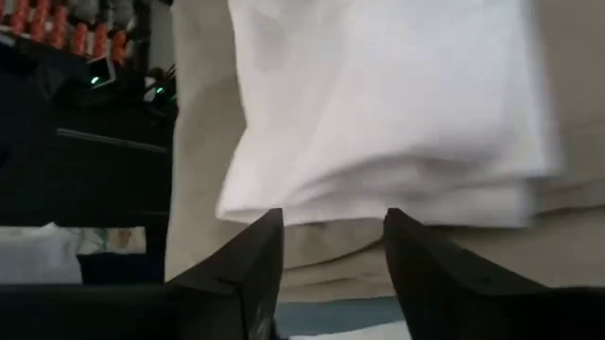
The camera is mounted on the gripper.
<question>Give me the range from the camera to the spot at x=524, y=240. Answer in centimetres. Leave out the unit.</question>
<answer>12.6</answer>
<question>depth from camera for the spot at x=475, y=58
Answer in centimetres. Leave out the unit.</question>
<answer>11.0</answer>
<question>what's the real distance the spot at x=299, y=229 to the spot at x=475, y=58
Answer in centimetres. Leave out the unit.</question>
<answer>9.7</answer>
